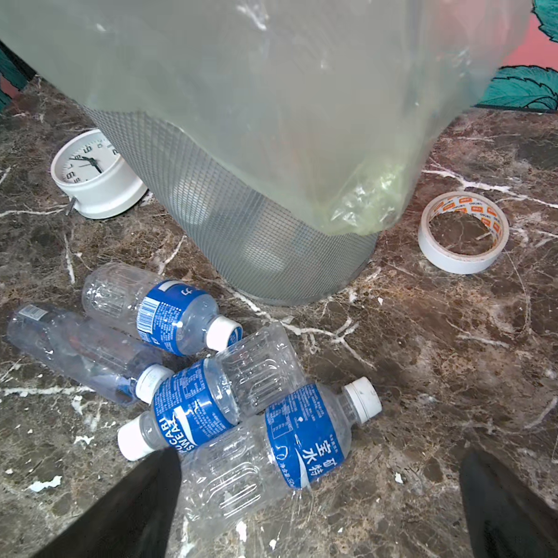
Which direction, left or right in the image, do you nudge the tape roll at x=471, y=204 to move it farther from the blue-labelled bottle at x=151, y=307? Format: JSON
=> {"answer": "right"}
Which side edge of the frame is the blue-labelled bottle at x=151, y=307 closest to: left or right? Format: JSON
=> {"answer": "left"}
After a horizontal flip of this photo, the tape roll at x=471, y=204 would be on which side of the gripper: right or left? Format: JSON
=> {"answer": "left"}
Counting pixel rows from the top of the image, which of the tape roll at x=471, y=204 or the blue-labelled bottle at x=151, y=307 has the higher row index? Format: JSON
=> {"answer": "the blue-labelled bottle"}
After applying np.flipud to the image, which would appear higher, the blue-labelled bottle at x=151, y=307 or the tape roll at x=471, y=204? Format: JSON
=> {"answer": "the blue-labelled bottle"}
